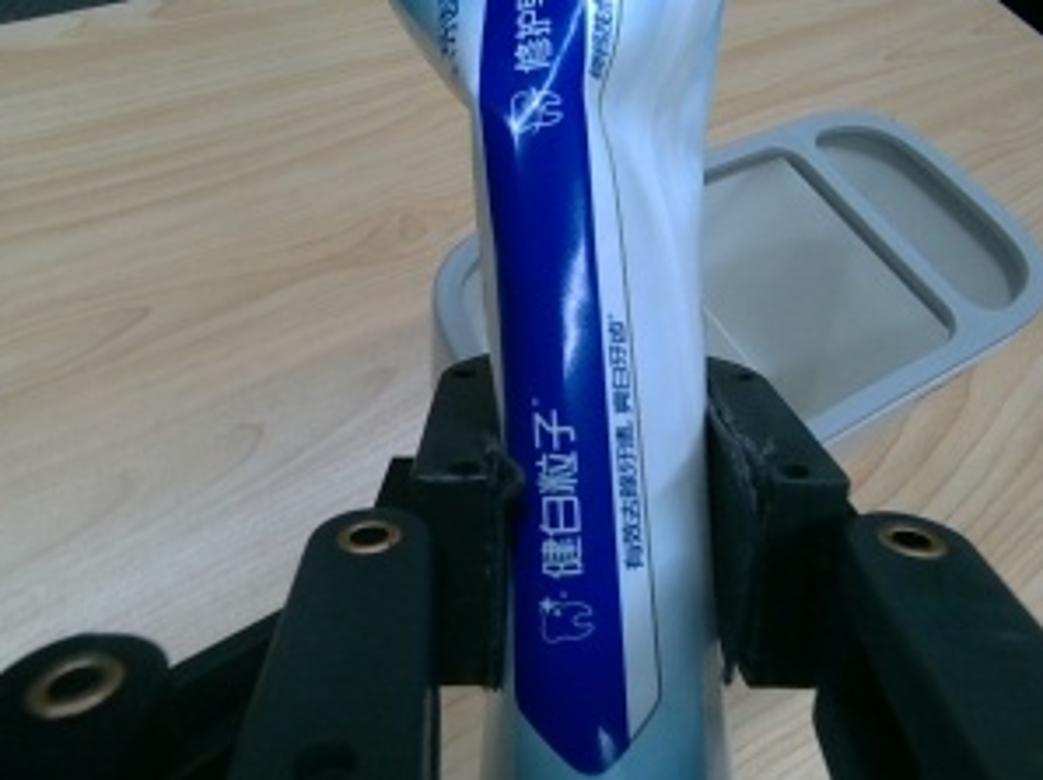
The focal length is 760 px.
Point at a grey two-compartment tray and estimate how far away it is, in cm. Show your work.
Pixel: (873, 271)
Endpoints: (717, 151), (953, 370)
Apparent size = √((953 − 717)² + (370 − 151)²) = 322 px
Actual size ≈ 7.7 cm
Depth = focal length × actual size / apparent size = 760 × 7.7 / 322 = 18.2 cm
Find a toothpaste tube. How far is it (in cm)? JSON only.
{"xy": [565, 36], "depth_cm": 8.2}
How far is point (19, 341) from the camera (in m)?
0.260
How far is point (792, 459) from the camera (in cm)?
8.0
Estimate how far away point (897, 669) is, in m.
0.061
